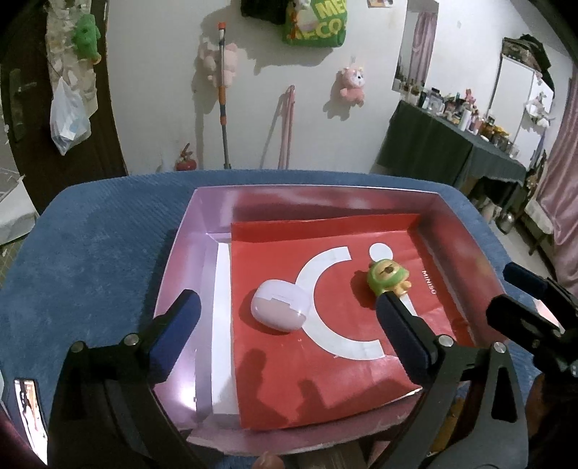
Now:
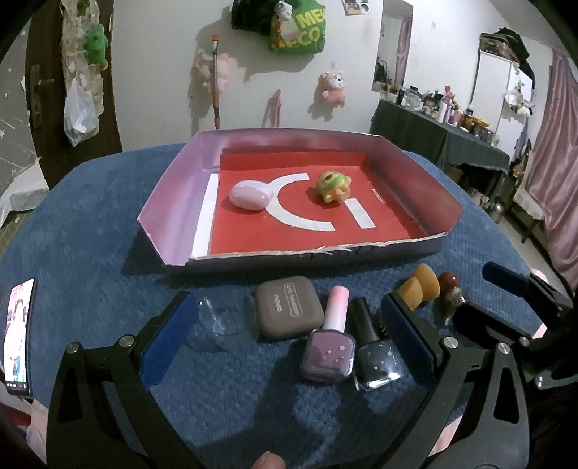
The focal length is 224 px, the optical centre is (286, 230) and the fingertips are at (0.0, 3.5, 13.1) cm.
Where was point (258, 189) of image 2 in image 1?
[292, 305]
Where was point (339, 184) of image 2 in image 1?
[400, 282]
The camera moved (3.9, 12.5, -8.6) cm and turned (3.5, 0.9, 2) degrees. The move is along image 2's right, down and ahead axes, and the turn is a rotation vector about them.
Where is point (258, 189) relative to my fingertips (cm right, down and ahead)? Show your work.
Match in image 1: (292, 305)
Lens distortion: small
Corrected for the turn = (292, 305) rotated by (-3.5, -0.9, -2) degrees = (291, 320)
Disparity in y = 320 − 189 = 131 px
Pixels from centre = 320 − 230 = 90 px
Depth = (focal length × move down − pixels from centre × move ahead) ÷ disparity = (224 × 12.5 − 90 × (-8.6)) ÷ 131 = (2800 − (-774)) ÷ 131 = 3574 ÷ 131 = 27.3 cm
Right of the camera = (x − centre x) × depth ÷ focal length = (258 − 286) × 27.3 ÷ 224 = -3.4 cm
Down from the camera = (y − centre y) × depth ÷ focal length = (189 − 230) × 27.3 ÷ 224 = -5.0 cm
Offset = (right, down, depth) − fingertips = (-3.4, -5.0, 27.3) − (0.0, 3.5, 13.1) = (-3.4, -8.5, 14.2) cm
Would closing now pinch that exact spot? no
